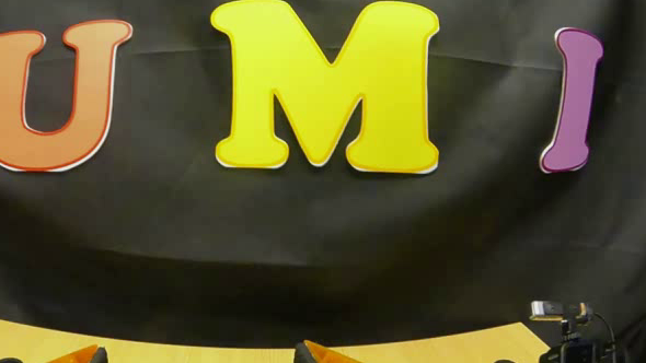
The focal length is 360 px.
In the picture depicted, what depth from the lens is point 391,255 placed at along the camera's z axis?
20.11 inches

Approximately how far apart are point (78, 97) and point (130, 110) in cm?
8.1

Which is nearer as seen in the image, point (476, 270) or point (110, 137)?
point (110, 137)

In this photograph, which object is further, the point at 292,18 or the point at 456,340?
the point at 456,340

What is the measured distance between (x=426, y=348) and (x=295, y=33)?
1.992ft

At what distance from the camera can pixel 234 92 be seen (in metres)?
0.423

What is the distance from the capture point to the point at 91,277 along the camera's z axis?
407mm

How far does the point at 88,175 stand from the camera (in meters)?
0.385

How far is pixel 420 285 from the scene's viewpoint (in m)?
0.540

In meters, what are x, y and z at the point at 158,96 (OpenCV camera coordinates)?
(-0.205, -0.128, 0.401)

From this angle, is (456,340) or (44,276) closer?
(44,276)

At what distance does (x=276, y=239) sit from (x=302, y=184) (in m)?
0.092

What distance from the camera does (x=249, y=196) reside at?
44.7 cm

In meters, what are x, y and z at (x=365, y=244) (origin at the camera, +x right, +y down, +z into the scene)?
(0.063, 0.100, 0.496)

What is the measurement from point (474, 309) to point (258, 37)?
0.647m

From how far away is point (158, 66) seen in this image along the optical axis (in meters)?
0.396

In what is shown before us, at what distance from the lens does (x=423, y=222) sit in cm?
51.2
